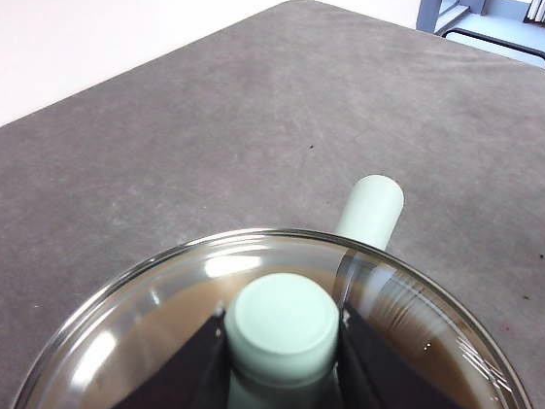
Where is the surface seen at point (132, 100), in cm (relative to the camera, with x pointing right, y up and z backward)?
(-16.9, 12.6, -54.4)

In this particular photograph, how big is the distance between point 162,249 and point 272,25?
0.479m

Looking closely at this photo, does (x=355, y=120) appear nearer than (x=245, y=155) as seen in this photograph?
No

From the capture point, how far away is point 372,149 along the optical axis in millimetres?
486

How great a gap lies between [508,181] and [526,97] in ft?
0.625

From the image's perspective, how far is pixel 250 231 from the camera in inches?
7.41

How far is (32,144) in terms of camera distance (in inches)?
18.79

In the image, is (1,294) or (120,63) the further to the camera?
(120,63)

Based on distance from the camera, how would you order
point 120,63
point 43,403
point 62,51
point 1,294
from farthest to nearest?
point 120,63, point 62,51, point 1,294, point 43,403

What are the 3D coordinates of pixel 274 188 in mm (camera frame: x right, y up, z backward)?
(2, 15, -435)

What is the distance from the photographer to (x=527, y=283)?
13.97 inches

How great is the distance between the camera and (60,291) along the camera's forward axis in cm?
34.3

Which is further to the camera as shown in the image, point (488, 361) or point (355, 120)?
point (355, 120)

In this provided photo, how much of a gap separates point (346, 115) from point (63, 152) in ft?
1.042

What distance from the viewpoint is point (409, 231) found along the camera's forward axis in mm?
396

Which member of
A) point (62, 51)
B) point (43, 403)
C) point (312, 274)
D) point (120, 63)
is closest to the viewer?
point (43, 403)

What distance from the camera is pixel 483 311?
335 mm

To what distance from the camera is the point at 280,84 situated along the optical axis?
583 millimetres

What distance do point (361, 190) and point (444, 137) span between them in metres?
0.288

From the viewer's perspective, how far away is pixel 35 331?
31.8cm

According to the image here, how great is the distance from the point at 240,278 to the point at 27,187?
0.337 m

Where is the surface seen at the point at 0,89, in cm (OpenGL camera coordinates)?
(-29.0, 12.2, -48.3)

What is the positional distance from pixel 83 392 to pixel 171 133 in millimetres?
379
